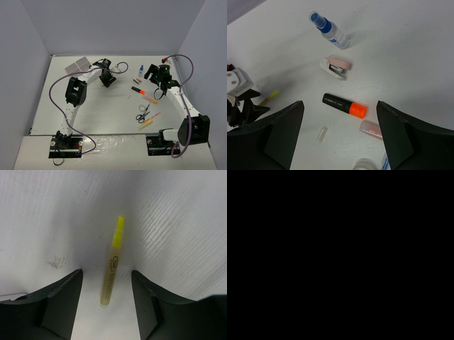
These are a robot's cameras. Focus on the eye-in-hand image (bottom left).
The thin yellow highlighter at (112, 258) is roughly 1.1 cm across.
The estimated distance from the thin yellow highlighter at (112, 258) to the table at (177, 223) is 6.8 cm.
As far as I can tell, the table at (177, 223) is 12.1 cm from the camera.
The thin yellow highlighter at (112, 258) appears at a camera distance of 13.9 cm.
